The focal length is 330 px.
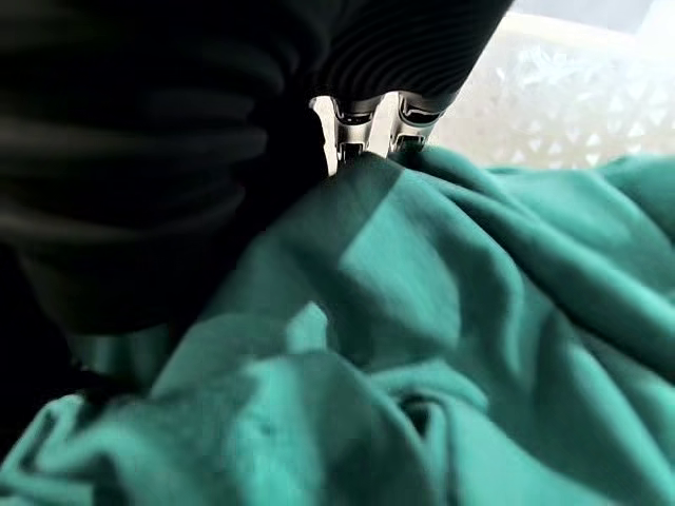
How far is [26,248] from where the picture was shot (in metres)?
0.061

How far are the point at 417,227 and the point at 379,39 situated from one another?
47mm

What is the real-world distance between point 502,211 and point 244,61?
8.1 cm

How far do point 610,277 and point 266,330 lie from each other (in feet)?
0.309

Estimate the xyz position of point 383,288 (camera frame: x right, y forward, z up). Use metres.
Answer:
(0.016, 0.085, -0.005)

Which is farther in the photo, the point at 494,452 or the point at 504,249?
the point at 504,249

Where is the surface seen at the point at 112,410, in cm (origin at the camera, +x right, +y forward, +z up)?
(-4.7, 7.5, -3.2)

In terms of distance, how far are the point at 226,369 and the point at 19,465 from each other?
46mm

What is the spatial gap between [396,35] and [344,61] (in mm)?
12

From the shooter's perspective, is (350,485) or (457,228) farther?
(457,228)

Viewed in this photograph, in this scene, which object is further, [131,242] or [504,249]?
[504,249]

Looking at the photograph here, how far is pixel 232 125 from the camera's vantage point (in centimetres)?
6.2

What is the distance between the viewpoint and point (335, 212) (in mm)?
91

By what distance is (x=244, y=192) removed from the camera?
0.077 meters

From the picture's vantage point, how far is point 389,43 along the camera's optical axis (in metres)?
0.072

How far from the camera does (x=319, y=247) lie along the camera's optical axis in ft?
0.287

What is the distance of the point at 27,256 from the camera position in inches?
2.50

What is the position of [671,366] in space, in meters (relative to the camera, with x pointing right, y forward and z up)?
(0.089, 0.084, -0.025)

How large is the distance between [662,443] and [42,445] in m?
0.144

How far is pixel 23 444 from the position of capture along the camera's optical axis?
73mm

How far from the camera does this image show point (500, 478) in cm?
7.2
